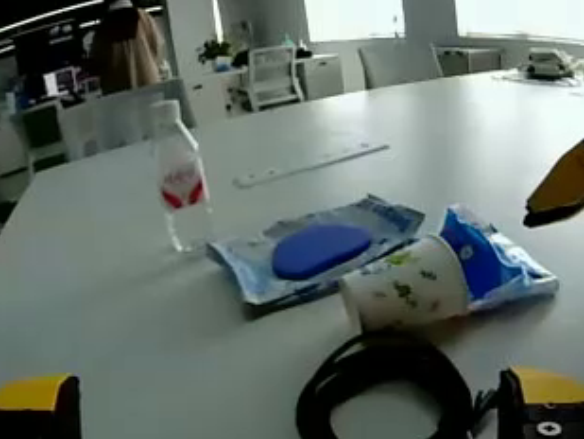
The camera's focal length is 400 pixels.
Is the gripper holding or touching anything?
No, nothing that can be seen.
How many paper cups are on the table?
There is one paper cup on the table.
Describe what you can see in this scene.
A large pale table in an office holds several items, including a clear bottle, a patterned paper cup on its side, blue and white packaging, a blue oval object and a coil of black cable. A long, thin white strip lies further back. Chairs, a plant and bright windows are visible in the background.
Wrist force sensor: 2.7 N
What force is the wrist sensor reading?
2.7 N
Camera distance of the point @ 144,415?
Approximately 9.8 in.
